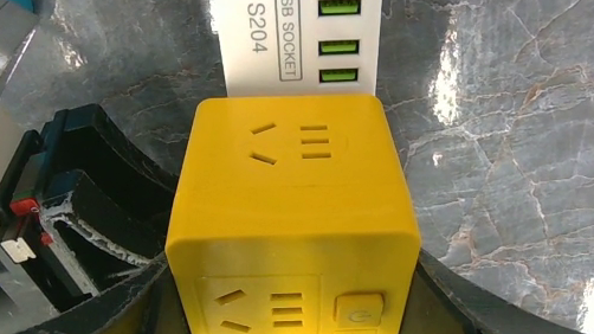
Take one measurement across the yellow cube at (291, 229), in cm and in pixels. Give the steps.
True size: about 5.7 cm
Endpoints: (168, 233), (418, 226)
Apparent size = sqrt((418 - 168)^2 + (233 - 226)^2) = 250 px
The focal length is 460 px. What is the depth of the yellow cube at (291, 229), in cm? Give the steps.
Distance from the camera = focal length * true size / apparent size = 460 * 5.7 / 250 = 10.5 cm
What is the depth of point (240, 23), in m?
0.135
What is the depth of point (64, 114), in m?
0.184
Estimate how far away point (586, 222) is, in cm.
22.3
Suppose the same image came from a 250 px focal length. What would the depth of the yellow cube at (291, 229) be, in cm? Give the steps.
Distance from the camera = focal length * true size / apparent size = 250 * 5.7 / 250 = 5.7 cm
